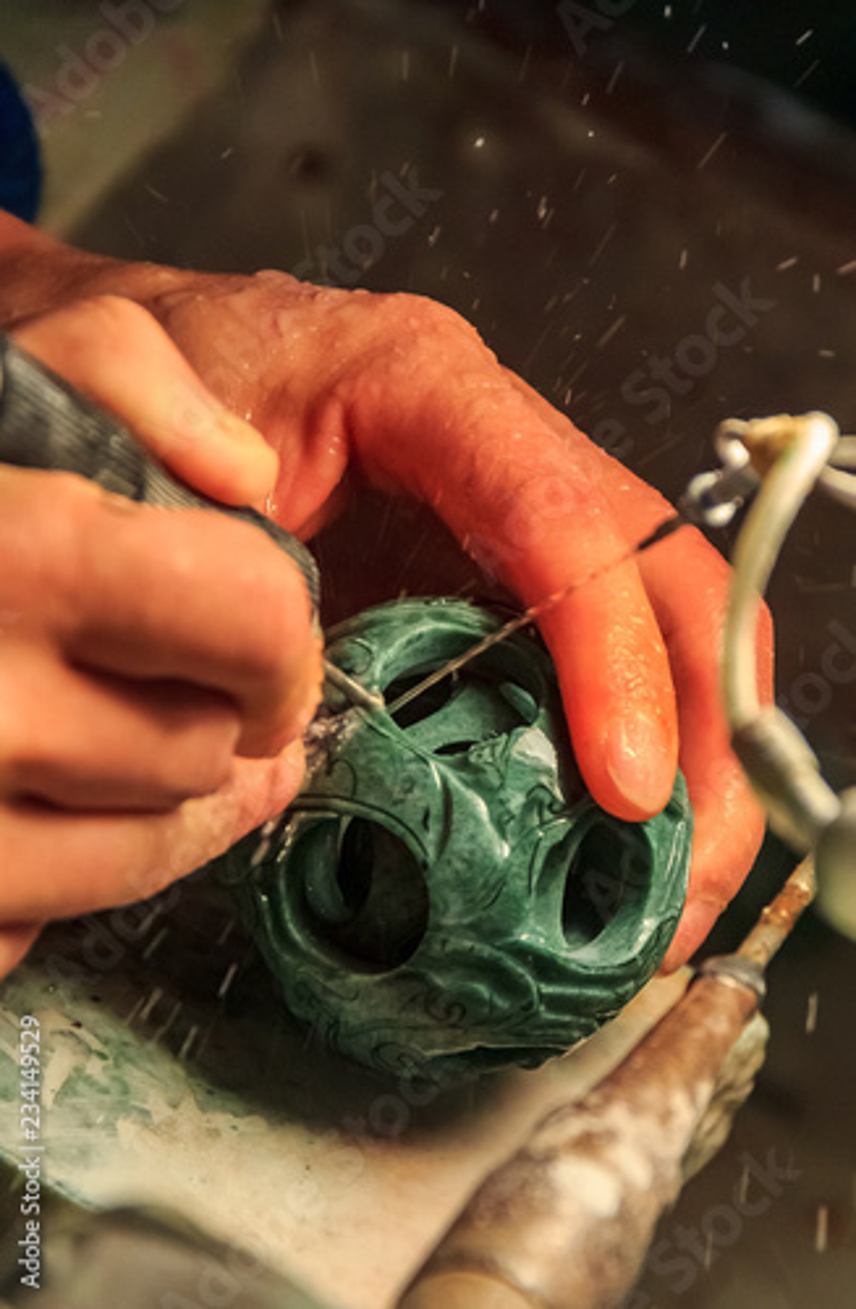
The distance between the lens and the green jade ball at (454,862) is 12.9 in.
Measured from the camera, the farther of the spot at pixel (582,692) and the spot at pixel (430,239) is the spot at pixel (430,239).
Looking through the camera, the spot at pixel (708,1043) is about 16.2 in away.
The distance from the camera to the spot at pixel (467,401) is 15.2 in.
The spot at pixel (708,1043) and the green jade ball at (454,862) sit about 4.2 in from each other.
